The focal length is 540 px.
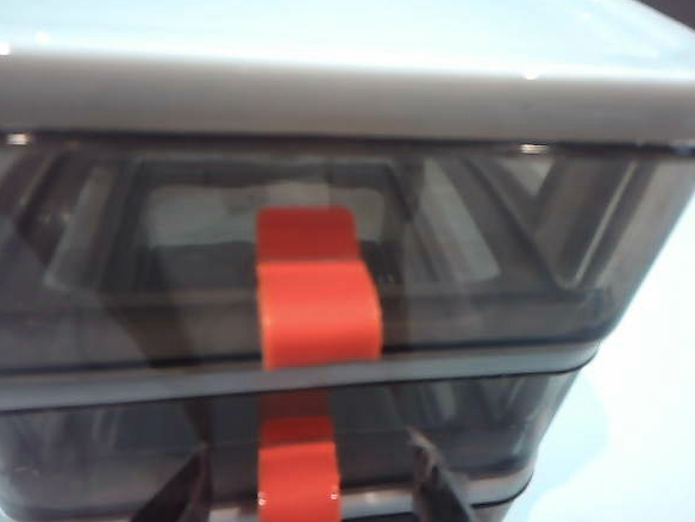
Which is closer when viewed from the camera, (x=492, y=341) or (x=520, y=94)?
(x=520, y=94)

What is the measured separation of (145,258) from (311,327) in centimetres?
3.4

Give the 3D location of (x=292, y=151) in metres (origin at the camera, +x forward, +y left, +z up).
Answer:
(0.083, 0.008, 0.017)

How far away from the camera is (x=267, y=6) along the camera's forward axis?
101 millimetres

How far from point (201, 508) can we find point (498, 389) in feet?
0.235

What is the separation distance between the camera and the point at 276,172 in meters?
0.085

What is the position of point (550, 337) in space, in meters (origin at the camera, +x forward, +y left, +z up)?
(0.116, -0.044, -0.017)

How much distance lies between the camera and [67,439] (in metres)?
0.113

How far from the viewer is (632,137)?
90 mm

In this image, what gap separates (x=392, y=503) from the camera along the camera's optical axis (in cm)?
14.8

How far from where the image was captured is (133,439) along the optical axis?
119 mm

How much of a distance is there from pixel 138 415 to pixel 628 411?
8.03 inches

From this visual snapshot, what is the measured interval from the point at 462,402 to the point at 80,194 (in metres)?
0.093

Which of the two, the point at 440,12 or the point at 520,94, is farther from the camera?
the point at 440,12

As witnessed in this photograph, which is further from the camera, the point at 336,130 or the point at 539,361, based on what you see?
the point at 539,361

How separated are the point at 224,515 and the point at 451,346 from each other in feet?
0.235

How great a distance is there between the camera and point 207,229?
9.0cm

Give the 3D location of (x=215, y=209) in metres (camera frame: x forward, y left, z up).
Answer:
(0.088, 0.021, 0.008)

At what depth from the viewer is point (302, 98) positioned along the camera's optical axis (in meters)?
0.080

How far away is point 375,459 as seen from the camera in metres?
0.137

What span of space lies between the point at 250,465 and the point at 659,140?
10.9 cm
